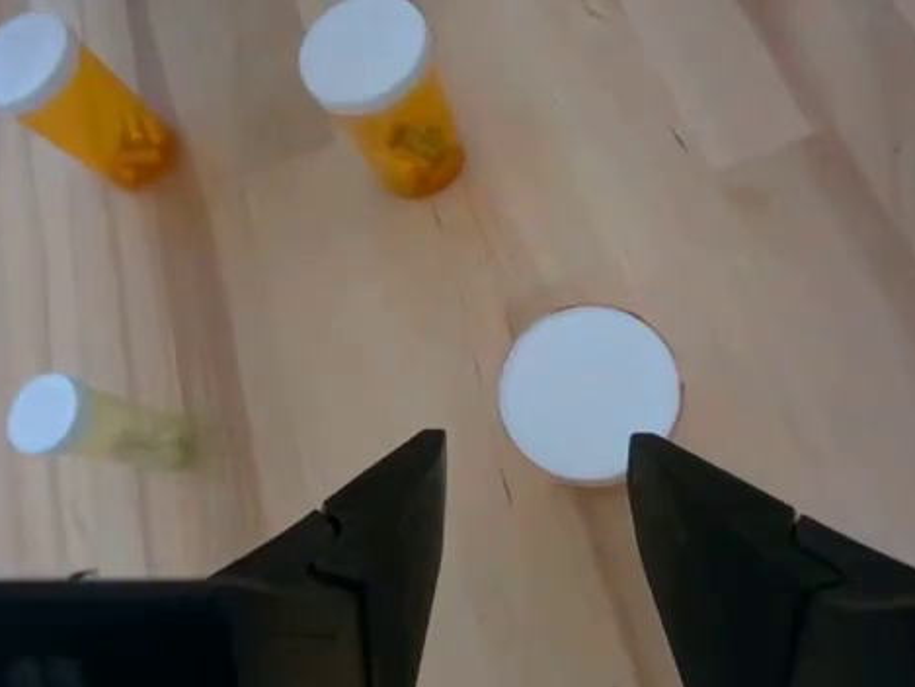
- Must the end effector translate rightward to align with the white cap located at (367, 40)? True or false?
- false
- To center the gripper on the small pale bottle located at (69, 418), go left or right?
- left
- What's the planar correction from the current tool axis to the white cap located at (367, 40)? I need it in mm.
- 52 millimeters left; 83 millimeters up
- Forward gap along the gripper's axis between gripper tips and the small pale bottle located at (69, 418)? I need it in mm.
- 80 millimeters
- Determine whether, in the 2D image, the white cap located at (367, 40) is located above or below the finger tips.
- above
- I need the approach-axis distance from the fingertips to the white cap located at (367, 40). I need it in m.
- 0.136 meters
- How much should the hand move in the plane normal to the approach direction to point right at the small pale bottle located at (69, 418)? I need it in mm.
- 142 millimeters left; 29 millimeters down
